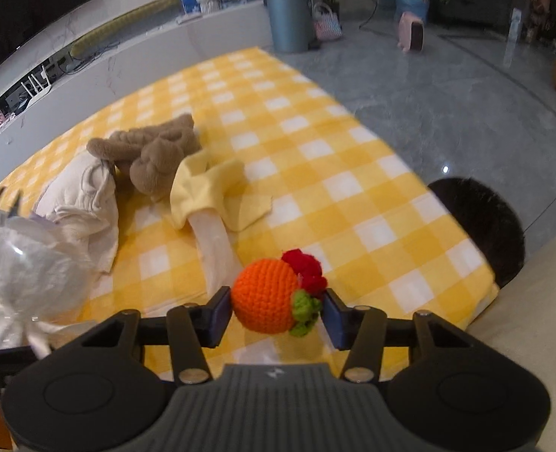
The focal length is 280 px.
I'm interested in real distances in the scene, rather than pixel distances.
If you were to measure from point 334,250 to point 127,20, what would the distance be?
73.40 inches

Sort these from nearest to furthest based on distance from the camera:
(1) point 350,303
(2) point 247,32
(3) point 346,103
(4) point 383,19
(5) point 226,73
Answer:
(1) point 350,303, (5) point 226,73, (3) point 346,103, (2) point 247,32, (4) point 383,19

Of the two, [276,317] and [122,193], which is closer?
[276,317]

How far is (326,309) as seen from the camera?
0.393 feet

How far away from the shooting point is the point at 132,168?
9.16 inches

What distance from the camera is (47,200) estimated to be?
0.742ft

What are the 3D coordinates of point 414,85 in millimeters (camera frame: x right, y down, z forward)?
(621, -640, 1063)

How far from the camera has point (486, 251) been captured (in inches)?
17.18

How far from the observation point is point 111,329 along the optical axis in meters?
0.073

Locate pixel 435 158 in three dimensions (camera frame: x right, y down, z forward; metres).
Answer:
(0.506, -0.217, 0.790)

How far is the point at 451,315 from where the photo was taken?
0.567ft

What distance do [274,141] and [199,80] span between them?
235 mm

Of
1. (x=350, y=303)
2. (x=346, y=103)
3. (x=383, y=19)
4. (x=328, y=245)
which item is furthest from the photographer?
(x=383, y=19)

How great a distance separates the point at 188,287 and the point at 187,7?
1.792m

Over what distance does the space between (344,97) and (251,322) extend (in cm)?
110.4

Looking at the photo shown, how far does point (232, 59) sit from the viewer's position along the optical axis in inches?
17.91

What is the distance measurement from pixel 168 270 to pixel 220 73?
356mm

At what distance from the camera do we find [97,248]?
0.224m

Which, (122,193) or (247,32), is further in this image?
(247,32)

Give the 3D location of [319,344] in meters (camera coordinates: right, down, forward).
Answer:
(0.028, 0.080, 0.178)

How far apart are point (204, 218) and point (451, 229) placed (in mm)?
201

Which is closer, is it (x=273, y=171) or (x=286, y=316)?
(x=286, y=316)

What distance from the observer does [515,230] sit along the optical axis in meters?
0.376
